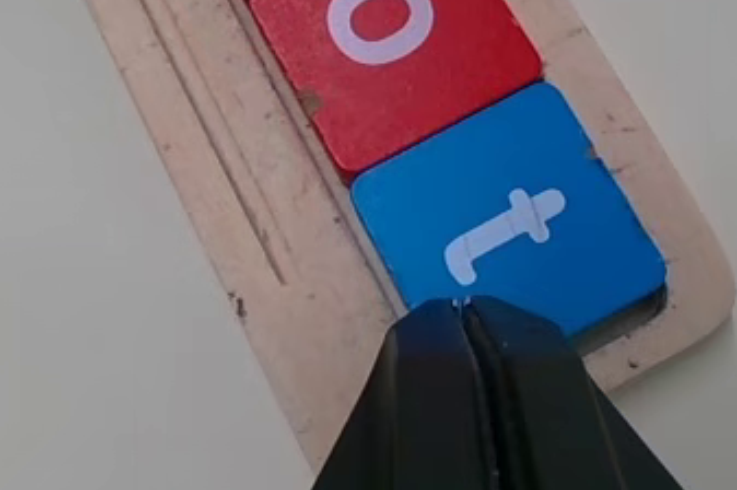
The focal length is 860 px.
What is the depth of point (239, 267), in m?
0.113
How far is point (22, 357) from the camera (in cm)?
11.6
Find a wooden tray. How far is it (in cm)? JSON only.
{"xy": [265, 202], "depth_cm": 11.5}
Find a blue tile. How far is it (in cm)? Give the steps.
Location: (504, 208)
Endpoints: (401, 290), (610, 180)
Span in the image = √((610 − 401)² + (290 − 180)²) = 236 px
Physical span ≈ 2.9 cm
Depth = focal length × physical span / span in the image = 860 × 2.9 / 236 = 10.6 cm
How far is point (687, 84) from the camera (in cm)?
12.0
